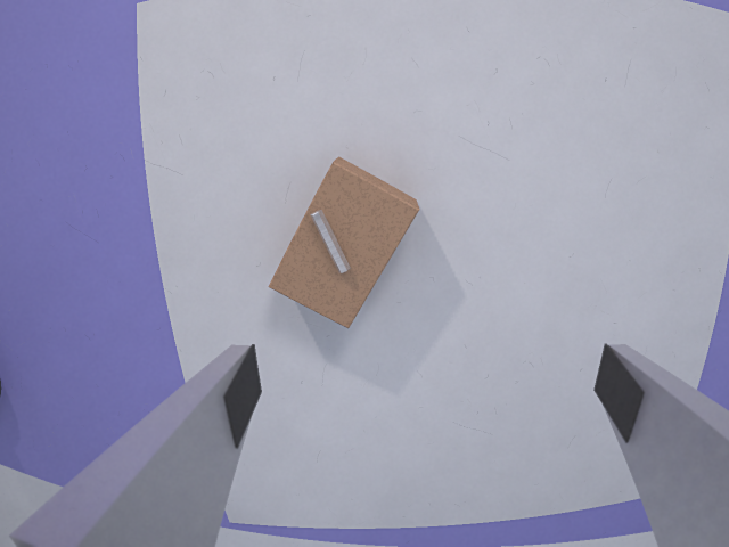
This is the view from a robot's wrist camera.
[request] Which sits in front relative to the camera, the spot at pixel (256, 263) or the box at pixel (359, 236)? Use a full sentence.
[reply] Comparing the spot at pixel (256, 263) with the box at pixel (359, 236), the nearer to the camera is the box at pixel (359, 236).
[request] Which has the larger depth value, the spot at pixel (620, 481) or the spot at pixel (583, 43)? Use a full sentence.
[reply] In terms of distance to the camera, between the spot at pixel (620, 481) and the spot at pixel (583, 43) the larger belongs to the spot at pixel (620, 481).
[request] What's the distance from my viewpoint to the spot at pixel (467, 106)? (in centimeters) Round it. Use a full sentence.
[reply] From the lens, the spot at pixel (467, 106) is about 22cm away.
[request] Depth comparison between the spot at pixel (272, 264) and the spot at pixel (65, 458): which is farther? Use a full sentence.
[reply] Depth comparison of the spot at pixel (272, 264) and the spot at pixel (65, 458): the farther is the spot at pixel (65, 458).
